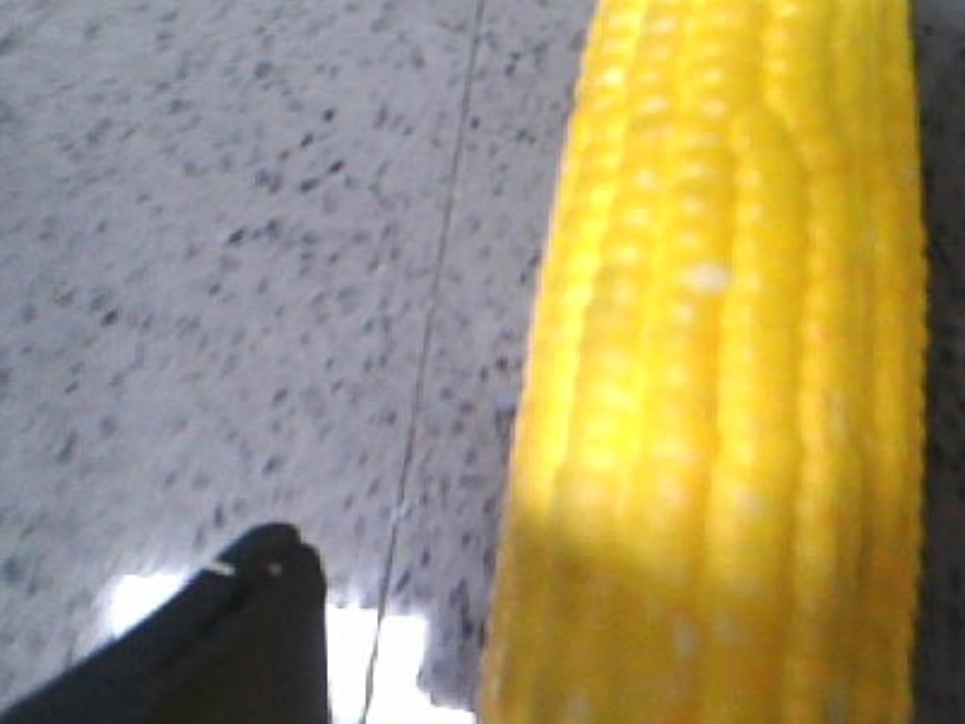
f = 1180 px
Right now, the corn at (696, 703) is 1.0 cm from the gripper tips.
